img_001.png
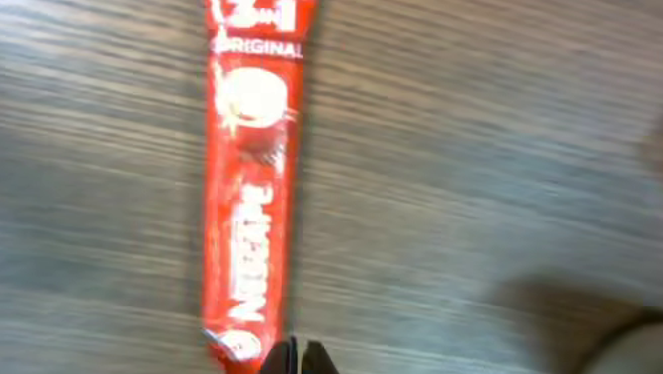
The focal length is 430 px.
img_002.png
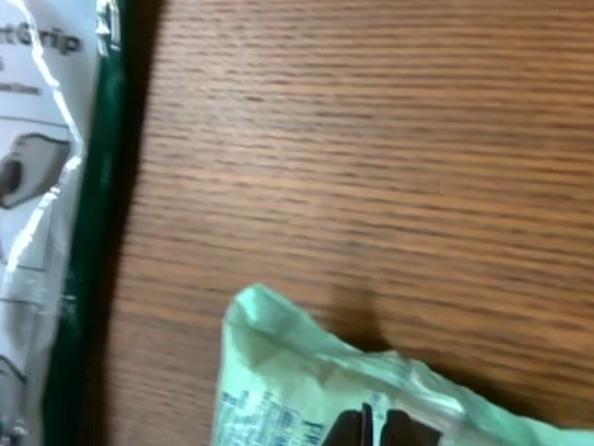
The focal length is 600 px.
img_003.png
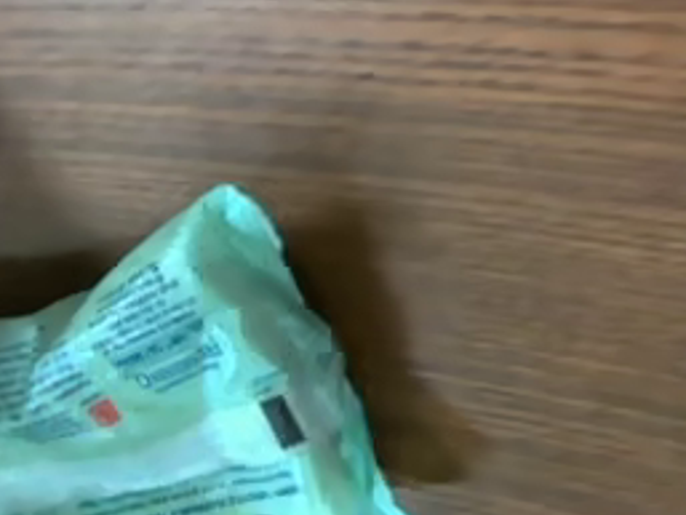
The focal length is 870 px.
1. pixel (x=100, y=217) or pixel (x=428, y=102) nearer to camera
Pixel (x=428, y=102)
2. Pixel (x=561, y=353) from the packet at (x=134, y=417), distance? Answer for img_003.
8.6 centimeters
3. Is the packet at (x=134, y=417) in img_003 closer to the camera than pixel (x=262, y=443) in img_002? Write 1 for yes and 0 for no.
0
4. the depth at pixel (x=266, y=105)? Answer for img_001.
12.8 centimeters
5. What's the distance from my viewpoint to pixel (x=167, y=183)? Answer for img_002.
16.6 centimeters
